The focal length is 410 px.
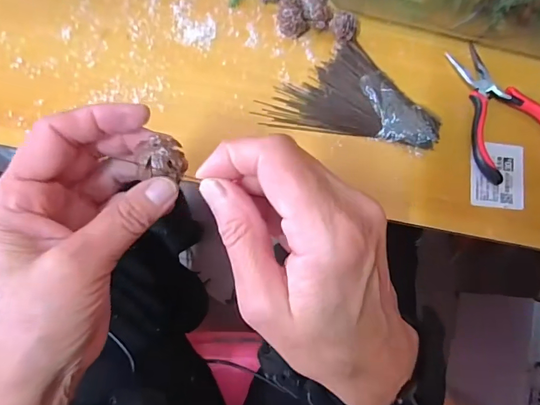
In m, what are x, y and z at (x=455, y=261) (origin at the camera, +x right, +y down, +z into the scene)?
(0.395, 0.125, 0.859)

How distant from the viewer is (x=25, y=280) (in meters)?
0.175

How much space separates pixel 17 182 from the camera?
18.8 cm

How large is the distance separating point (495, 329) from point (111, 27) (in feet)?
2.270

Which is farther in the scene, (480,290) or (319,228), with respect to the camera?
(480,290)

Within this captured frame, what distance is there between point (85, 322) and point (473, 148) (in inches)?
13.05

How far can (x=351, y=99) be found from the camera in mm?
359

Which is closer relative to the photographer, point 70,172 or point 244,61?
point 70,172

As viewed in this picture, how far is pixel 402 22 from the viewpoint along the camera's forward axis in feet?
1.228

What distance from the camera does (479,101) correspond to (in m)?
0.360

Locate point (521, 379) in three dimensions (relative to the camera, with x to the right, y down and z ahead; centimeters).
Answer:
(37.1, 25.9, 59.3)

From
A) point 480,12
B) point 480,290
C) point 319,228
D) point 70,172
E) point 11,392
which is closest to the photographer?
point 319,228

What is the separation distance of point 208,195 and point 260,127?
0.620ft

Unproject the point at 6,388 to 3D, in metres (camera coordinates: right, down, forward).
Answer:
(-0.108, 0.076, 0.177)

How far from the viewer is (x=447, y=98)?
364mm

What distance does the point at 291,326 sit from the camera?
0.543 ft

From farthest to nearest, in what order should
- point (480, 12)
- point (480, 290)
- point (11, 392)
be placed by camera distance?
point (480, 290) > point (480, 12) > point (11, 392)

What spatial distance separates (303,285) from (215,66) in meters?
0.264

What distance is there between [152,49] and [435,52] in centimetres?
25.6

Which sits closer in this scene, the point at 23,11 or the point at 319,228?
the point at 319,228

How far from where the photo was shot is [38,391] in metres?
0.185

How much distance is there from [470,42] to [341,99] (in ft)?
0.448

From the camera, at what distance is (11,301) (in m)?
0.173
